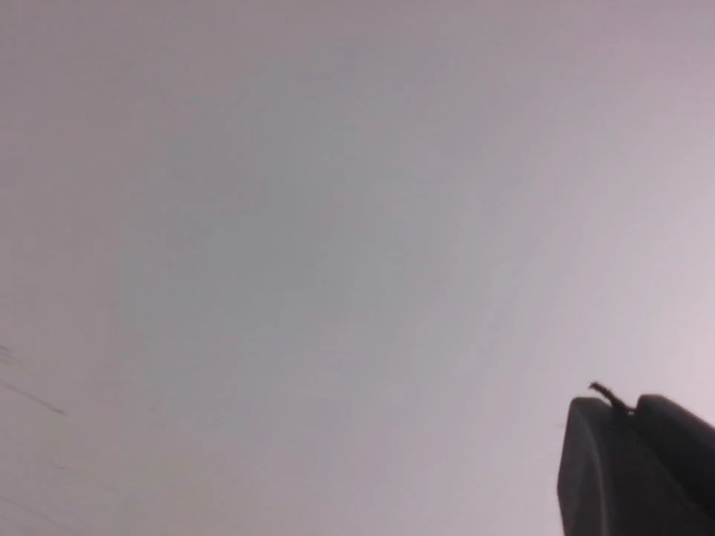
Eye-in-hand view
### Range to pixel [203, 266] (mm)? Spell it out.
Six hundred seven millimetres.

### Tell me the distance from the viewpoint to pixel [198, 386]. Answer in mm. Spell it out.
Six hundred thirteen millimetres.

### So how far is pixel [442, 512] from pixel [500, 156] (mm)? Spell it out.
Three hundred forty-five millimetres.

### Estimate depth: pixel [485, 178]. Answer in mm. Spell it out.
Six hundred thirty-one millimetres.

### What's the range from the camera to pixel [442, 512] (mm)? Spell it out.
Six hundred forty-seven millimetres.

